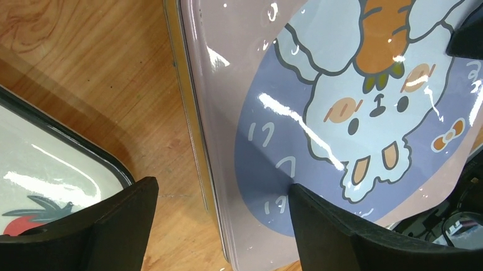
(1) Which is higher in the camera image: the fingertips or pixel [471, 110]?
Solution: pixel [471, 110]
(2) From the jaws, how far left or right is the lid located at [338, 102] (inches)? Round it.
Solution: right by 2 in
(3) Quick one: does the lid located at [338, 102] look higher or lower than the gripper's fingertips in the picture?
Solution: higher
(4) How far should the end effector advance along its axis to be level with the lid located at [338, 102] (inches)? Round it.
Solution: 1 in
